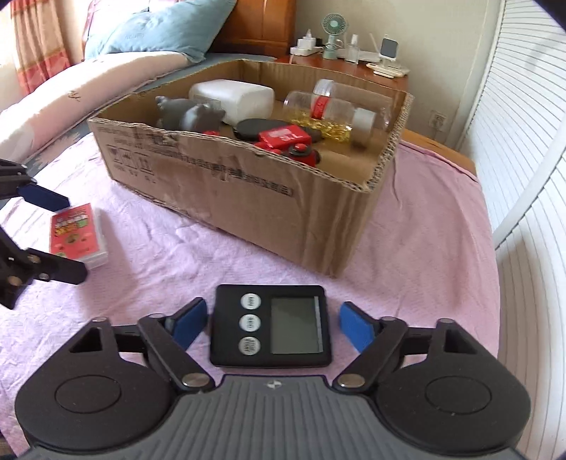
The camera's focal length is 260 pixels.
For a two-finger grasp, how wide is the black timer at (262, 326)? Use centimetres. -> 6.6 cm
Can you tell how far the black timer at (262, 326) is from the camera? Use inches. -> 5.6 in
